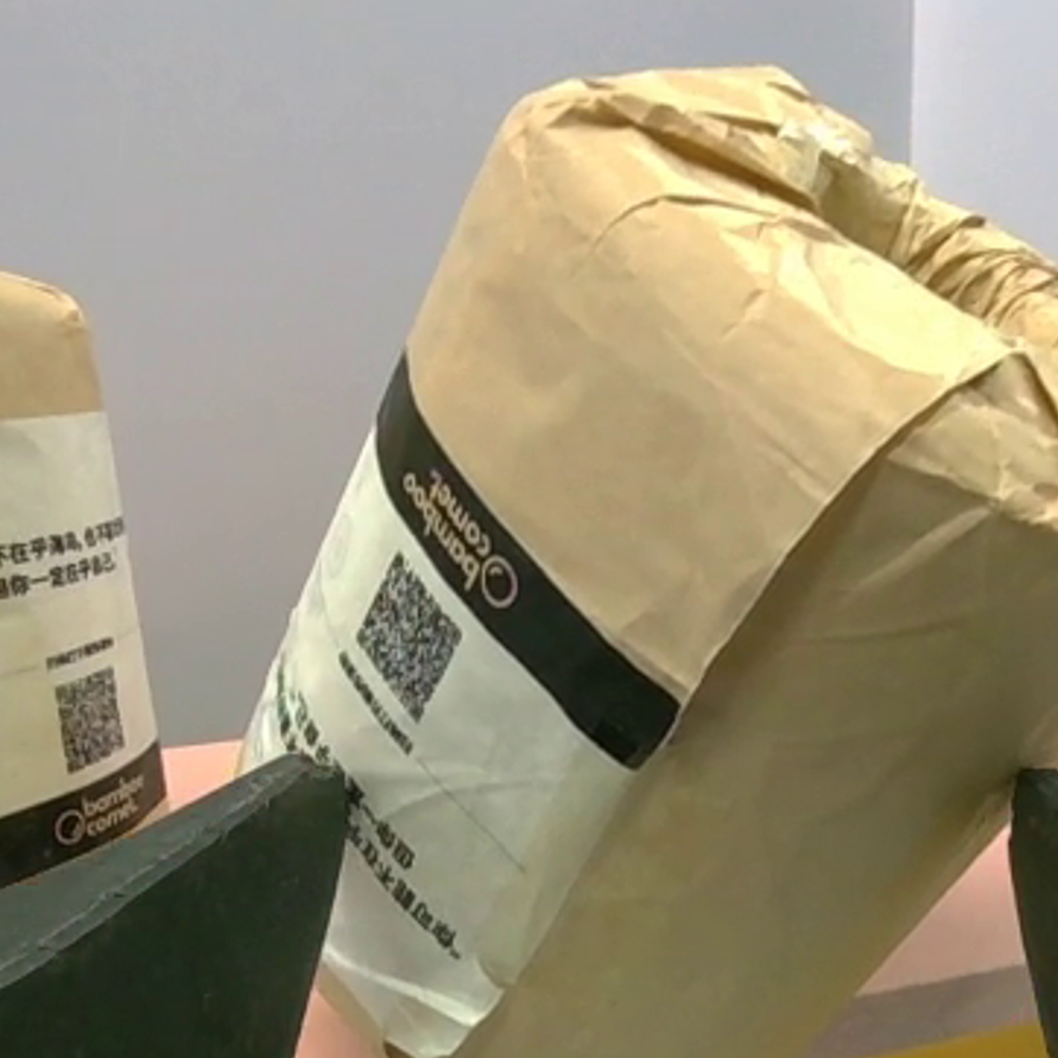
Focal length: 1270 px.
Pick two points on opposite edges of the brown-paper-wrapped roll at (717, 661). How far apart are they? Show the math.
Physical span ≈ 8.4 cm
Edges: (395, 380), (956, 870)
Apparent span = √((956 - 395)² + (870 - 380)²) = 745 px
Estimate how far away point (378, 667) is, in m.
0.141
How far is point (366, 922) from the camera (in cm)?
15.1
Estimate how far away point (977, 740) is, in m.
0.132
